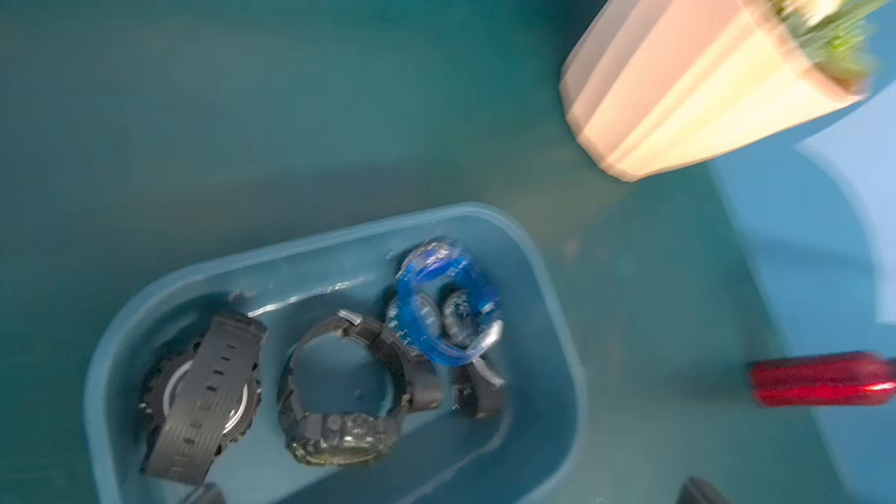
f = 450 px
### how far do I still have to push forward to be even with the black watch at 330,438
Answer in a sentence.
In the gripper's forward direction, the gap from the tips to the black watch at 330,438 measures 8.8 cm.

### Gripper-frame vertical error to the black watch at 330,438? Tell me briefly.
Go 10.1 cm down.

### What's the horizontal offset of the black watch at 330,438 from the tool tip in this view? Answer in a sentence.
The side offset from the fingertips to the black watch at 330,438 works out to 5.9 cm to the left.

